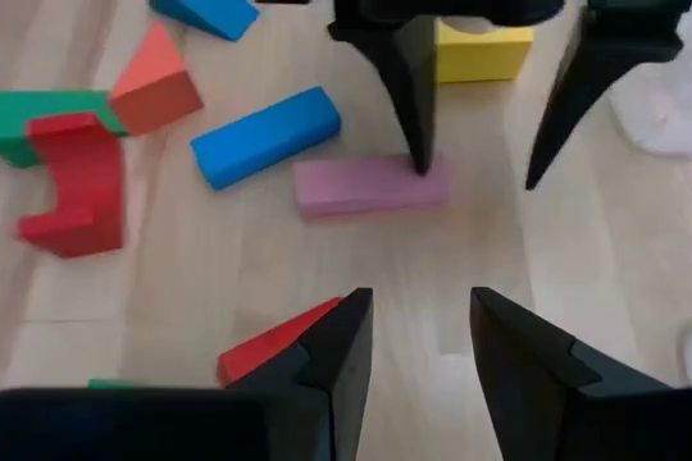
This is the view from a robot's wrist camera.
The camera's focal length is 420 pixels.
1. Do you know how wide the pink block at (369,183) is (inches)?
1.1 in, roughly.
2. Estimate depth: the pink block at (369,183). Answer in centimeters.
The camera is 20.8 cm from the pink block at (369,183).
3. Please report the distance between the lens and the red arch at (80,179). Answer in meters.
Its depth is about 0.197 m.
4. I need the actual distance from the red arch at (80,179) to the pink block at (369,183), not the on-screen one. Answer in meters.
Approximately 0.139 m.
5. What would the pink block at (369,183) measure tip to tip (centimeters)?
Looks like 7.6 cm.
